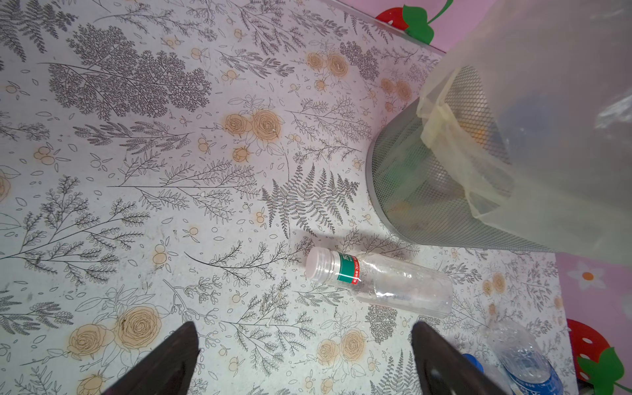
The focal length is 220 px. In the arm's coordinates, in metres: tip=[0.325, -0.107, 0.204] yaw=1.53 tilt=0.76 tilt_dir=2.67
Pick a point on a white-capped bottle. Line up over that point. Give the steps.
White-capped bottle: pixel (382, 280)
Where the gripper would land: (250, 282)
Gap right in the image ≈ 0.148 m
Gap up in the image ≈ 0.002 m
Image right, in the arm's axes = (cos(yaw), sin(yaw)) = (cos(1.53), sin(1.53)) = (0.041, 0.999)
Image up, in the arm's axes = (-sin(yaw), cos(yaw)) = (-0.999, 0.041)
Move = gap right * image right + gap up * image up = 0.148 * (0.041, 0.999) + 0.002 * (-0.999, 0.041) = (0.004, 0.148) m
Goal = tip + move = (0.325, -0.107) + (0.004, 0.148) = (0.329, 0.041) m
Distance to move = sqrt(0.004^2 + 0.148^2) = 0.148 m
Lined up before the move (within 0.02 m)? 0.148 >= 0.02, so no
